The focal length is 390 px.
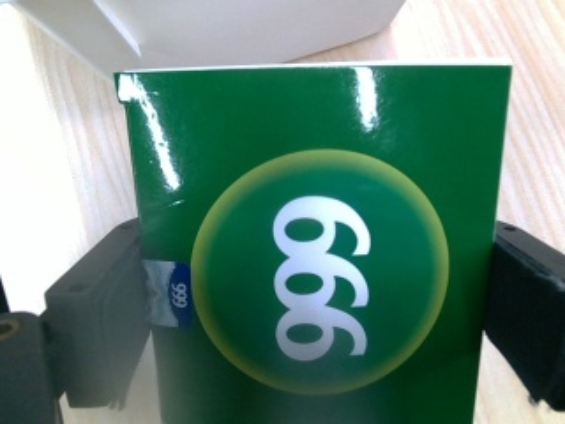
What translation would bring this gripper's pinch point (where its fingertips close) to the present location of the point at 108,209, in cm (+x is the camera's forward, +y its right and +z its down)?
(9.7, -10.3, -0.8)

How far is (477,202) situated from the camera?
0.076 metres

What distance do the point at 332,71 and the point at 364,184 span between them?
22 millimetres

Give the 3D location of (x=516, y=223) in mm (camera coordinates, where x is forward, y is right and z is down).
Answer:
(206, 125, 6)

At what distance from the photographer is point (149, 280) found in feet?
0.266

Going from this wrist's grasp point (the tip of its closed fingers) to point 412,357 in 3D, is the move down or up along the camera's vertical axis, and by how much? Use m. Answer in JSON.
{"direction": "down", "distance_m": 0.025}

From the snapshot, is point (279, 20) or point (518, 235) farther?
point (279, 20)

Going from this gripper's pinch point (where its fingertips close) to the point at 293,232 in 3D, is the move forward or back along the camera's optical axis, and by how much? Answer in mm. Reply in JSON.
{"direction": "back", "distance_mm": 37}

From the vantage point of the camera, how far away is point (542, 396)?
0.227 feet

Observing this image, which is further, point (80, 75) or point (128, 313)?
point (80, 75)

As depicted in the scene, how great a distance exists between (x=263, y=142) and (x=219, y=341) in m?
0.044

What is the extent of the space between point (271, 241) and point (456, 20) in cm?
20.0

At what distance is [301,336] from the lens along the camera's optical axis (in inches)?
3.19

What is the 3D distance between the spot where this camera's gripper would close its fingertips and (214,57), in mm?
108

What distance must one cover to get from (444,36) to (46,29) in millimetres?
191

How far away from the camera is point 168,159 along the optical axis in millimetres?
75

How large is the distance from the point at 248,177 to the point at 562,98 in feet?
0.705

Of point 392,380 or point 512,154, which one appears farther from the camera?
point 512,154

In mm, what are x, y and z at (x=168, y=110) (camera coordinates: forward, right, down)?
(72, -22, -19)

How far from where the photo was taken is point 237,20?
0.152m

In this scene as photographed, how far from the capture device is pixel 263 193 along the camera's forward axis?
0.075 metres

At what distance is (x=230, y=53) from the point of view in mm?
180

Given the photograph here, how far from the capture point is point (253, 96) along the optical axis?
71 mm

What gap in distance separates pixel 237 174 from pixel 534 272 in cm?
5.8

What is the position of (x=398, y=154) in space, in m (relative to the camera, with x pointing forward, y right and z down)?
(0.073, 0.022, -0.011)
